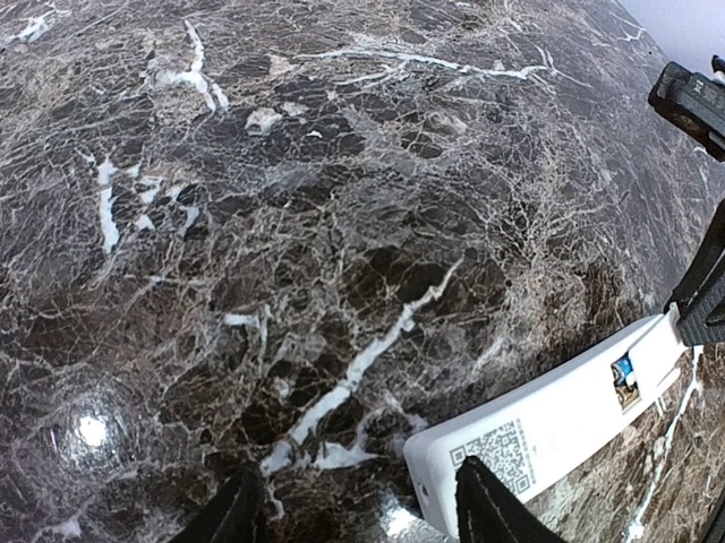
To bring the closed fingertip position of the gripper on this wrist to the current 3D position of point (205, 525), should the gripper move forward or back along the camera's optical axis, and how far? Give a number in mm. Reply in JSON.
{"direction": "back", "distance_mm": 31}

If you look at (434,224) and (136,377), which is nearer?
(136,377)

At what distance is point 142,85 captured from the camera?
14.0 centimetres

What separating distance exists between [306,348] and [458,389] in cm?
5.7

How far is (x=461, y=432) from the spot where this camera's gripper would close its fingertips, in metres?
0.034

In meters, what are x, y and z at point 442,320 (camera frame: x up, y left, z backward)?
(-0.017, -0.033, -0.140)

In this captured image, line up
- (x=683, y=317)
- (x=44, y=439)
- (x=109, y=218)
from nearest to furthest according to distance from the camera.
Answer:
(x=44, y=439) → (x=109, y=218) → (x=683, y=317)

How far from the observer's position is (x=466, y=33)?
21.1 centimetres

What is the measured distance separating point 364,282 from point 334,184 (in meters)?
0.040

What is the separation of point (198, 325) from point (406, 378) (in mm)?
72

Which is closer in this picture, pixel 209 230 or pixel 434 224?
pixel 209 230

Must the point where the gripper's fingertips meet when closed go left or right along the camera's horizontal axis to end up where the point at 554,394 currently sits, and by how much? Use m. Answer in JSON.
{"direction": "right", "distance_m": 0.068}

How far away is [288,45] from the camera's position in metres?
0.167

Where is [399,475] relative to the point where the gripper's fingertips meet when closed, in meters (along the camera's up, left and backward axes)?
(-0.014, -0.013, -0.025)

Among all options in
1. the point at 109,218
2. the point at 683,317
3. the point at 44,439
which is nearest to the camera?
the point at 44,439

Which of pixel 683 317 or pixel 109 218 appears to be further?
pixel 683 317

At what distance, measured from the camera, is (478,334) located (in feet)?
0.467

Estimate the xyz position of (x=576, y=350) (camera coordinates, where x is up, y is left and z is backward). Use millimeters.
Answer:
(-35, -100, -153)

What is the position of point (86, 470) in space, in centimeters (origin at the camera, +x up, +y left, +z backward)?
(-6.2, 8.4, -9.2)

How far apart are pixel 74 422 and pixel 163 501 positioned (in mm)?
38

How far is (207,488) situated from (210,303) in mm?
59

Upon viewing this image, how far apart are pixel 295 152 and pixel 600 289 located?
160 millimetres

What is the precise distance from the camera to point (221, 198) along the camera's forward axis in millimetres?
133

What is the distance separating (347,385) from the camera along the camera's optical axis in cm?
12.4

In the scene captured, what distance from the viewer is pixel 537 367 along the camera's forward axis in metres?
0.145

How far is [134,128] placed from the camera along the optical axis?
133 mm

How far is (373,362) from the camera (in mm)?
129
